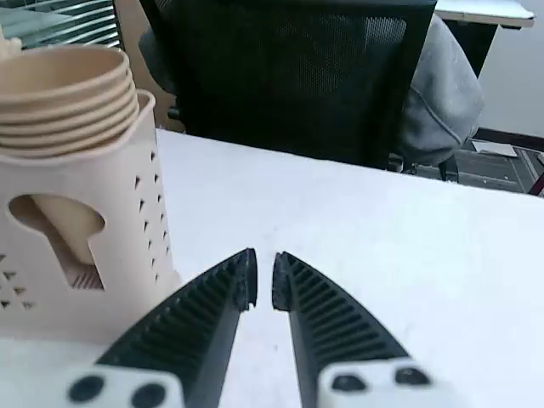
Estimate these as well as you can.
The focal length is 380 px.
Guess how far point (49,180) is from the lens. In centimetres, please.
about 17.9 cm
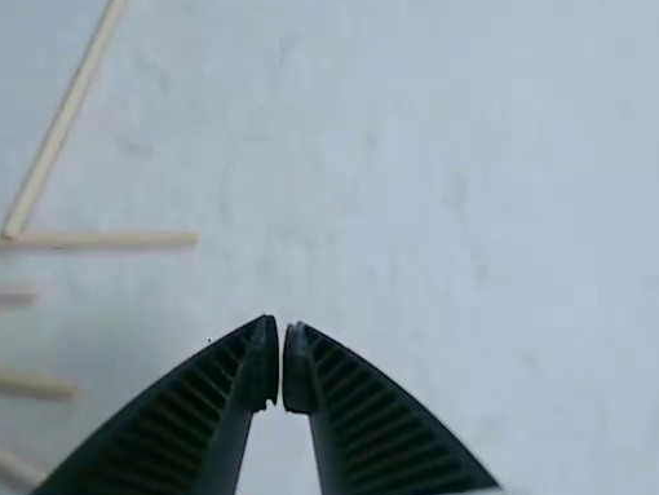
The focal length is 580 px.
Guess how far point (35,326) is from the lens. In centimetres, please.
about 19.7 cm
